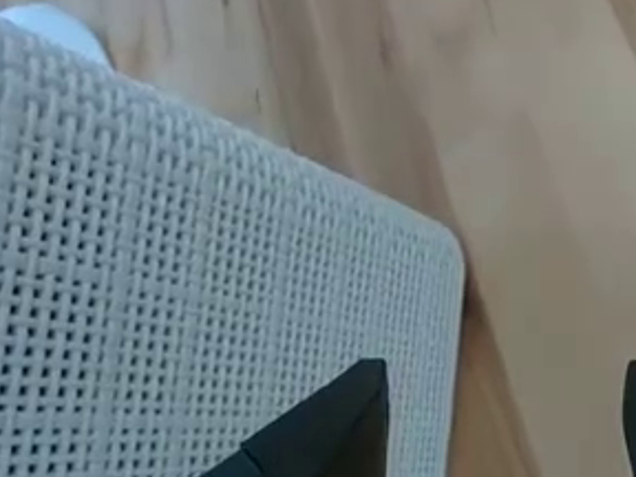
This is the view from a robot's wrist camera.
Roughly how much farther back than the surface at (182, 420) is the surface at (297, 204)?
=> 3.2 centimetres
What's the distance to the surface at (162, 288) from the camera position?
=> 17.1 centimetres
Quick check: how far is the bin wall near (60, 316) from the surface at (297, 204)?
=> 7.3 centimetres
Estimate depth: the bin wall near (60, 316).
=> 15.3 centimetres
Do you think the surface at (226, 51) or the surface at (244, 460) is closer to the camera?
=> The surface at (244, 460)
